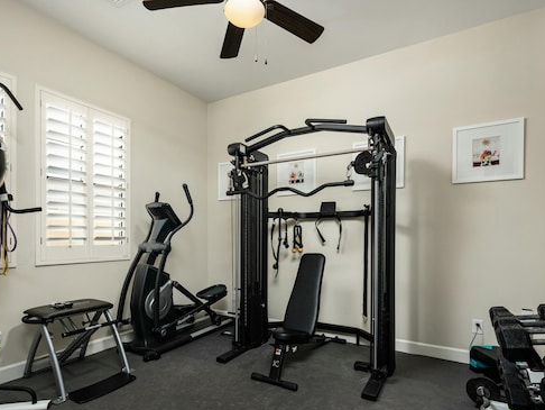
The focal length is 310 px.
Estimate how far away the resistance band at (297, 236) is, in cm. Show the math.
Endpoints: (299, 223), (297, 253)
Actual size ≈ 34.5 cm
Size in the image = √((299 − 297)² + (253 − 223)²) = 30 px
Depth = focal length × actual size / size in the image = 310 × 34.5 / 30 = 356.5 cm
